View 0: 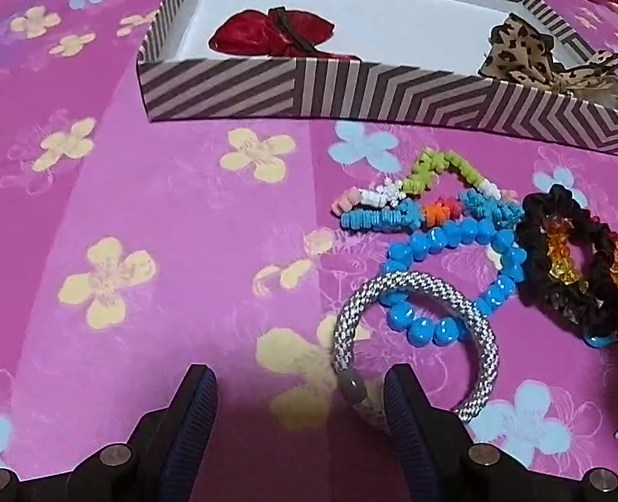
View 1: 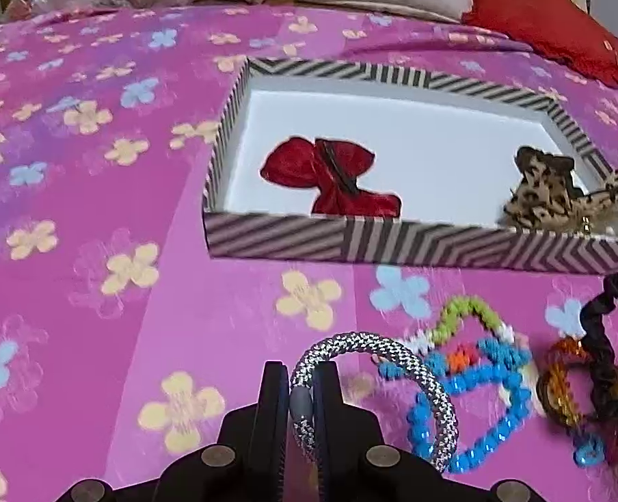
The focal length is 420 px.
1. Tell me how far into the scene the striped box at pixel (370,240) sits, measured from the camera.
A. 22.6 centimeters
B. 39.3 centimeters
A.
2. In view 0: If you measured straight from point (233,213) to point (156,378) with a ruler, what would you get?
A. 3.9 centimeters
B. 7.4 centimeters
B.
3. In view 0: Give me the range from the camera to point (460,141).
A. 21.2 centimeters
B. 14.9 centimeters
A.
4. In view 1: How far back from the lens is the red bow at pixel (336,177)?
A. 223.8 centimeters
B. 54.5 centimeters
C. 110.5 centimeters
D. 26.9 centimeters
D.
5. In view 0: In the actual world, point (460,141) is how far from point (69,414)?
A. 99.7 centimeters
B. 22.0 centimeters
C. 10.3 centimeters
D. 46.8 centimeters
B.
